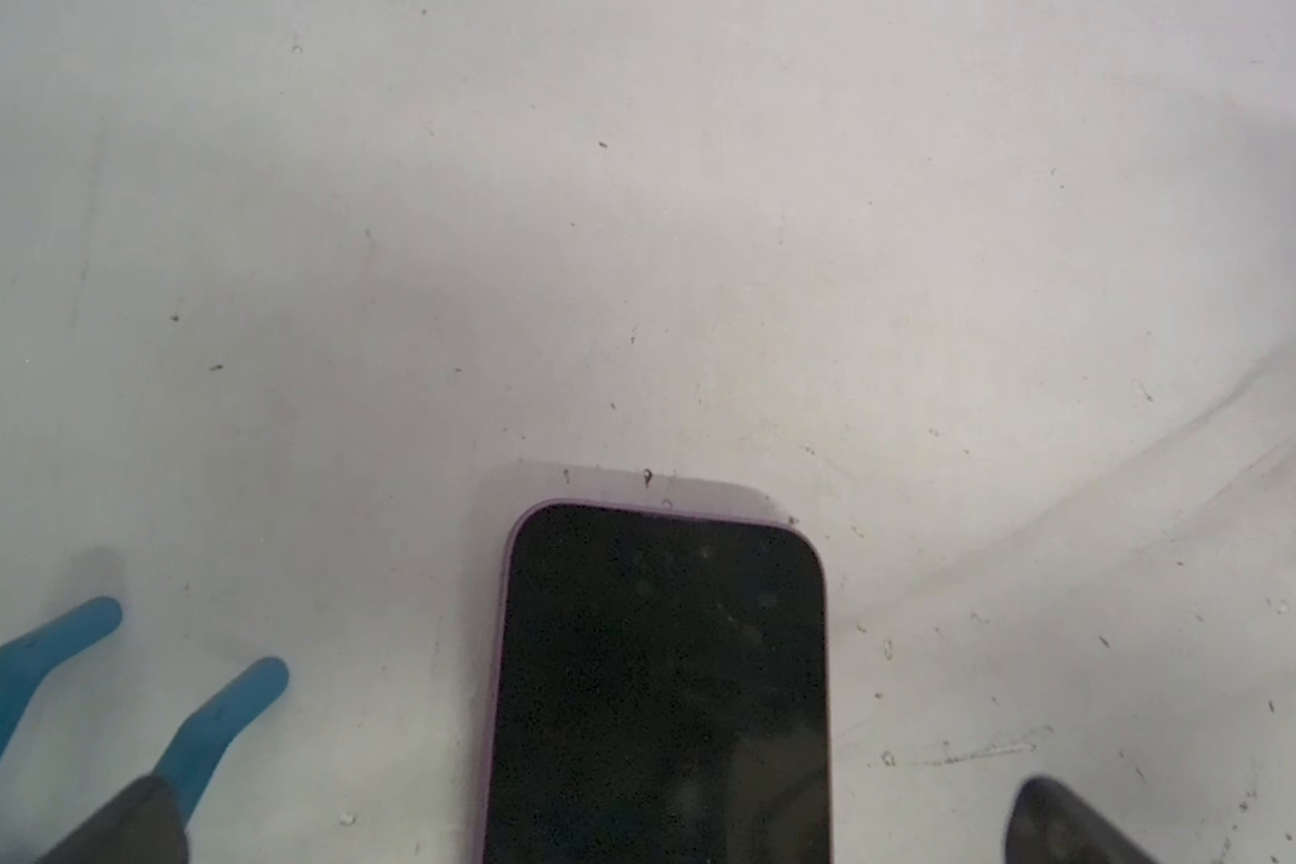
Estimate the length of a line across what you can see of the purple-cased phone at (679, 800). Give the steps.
Physical size: about 7.0 cm
Edges: (485, 800), (829, 800)
Size in pixels = 829 - 485 = 344 px
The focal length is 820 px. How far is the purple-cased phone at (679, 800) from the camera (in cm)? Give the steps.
Distance = focal length * physical size / size in pixels = 820 * 7.0 / 344 = 16.7 cm
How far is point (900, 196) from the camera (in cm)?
23.4
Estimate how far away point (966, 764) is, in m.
0.187
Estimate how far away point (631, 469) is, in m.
0.189
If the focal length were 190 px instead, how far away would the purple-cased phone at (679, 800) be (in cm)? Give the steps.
Distance = focal length * physical size / size in pixels = 190 * 7.0 / 344 = 3.9 cm
